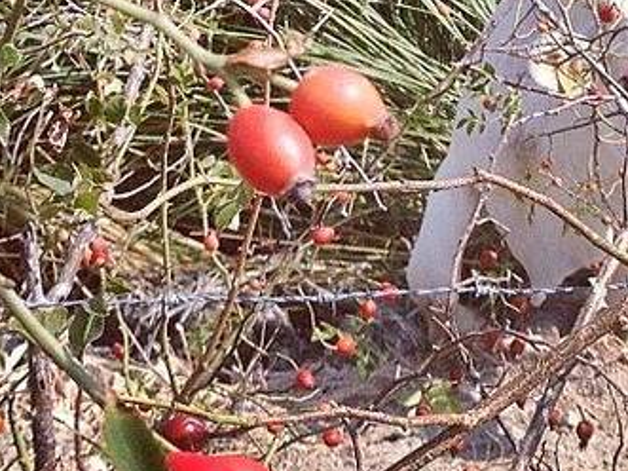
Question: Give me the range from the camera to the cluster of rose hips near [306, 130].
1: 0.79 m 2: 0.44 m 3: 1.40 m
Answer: 2

